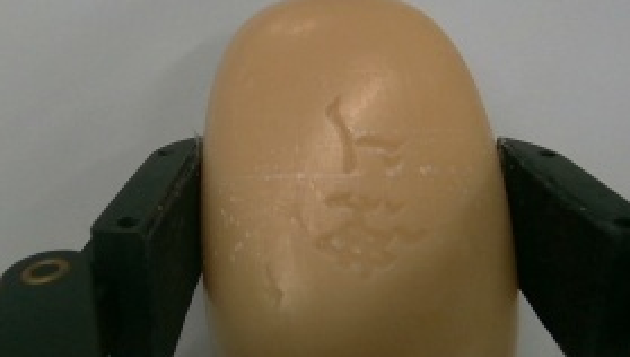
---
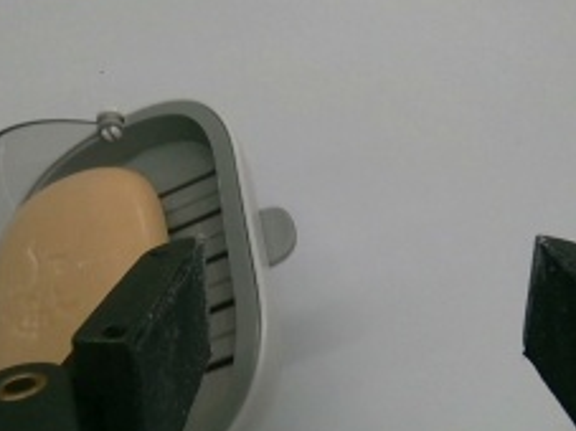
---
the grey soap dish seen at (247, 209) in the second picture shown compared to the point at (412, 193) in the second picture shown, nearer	the grey soap dish seen at (247, 209) in the second picture shown
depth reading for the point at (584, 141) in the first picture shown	5.2 inches
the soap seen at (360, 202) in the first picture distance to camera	3.2 inches
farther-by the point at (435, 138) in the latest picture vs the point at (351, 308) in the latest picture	2.5 inches
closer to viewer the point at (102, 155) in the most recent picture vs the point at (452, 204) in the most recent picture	the point at (102, 155) in the most recent picture
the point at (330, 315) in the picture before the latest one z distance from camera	3.0 inches
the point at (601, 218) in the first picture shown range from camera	2.8 inches
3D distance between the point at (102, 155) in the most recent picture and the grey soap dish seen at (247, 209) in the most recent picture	2.4 inches
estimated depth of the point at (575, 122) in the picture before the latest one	5.2 inches
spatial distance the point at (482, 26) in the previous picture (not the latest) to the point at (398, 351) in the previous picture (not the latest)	4.0 inches
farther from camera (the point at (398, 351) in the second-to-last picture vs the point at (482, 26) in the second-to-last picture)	the point at (482, 26) in the second-to-last picture
